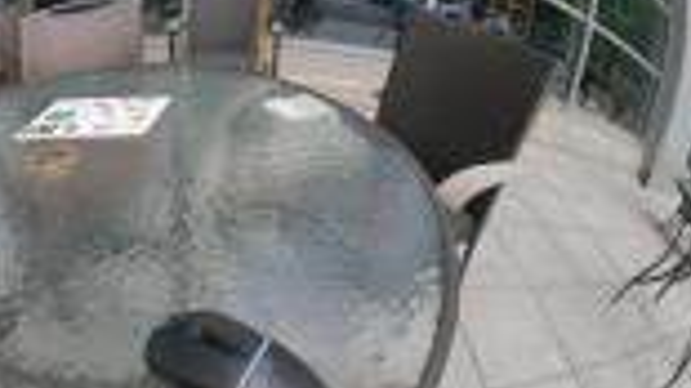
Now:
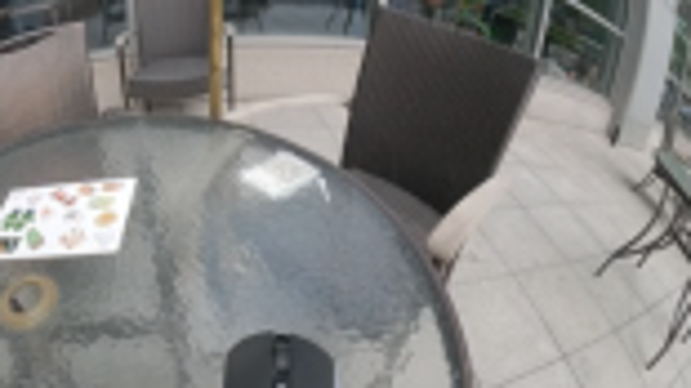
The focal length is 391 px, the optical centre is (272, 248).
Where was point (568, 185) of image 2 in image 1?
[594, 215]
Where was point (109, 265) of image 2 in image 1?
[132, 144]
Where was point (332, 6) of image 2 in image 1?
[381, 26]
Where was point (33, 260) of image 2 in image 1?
[65, 140]
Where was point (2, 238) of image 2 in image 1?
[41, 127]
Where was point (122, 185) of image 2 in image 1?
[156, 101]
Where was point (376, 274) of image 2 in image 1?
[372, 174]
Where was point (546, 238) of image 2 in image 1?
[566, 260]
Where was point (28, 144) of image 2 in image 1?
[78, 76]
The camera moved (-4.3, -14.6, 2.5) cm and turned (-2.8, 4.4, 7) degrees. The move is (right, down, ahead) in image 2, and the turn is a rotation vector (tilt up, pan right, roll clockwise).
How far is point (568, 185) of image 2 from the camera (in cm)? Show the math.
Same point in image 1: (594, 215)
Lens distortion: too large to triangulate
Depth ≈ 217.6 cm
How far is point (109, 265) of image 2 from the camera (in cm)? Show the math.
Same point in image 1: (132, 144)
Lens distortion: too large to triangulate
Depth ≈ 40.8 cm
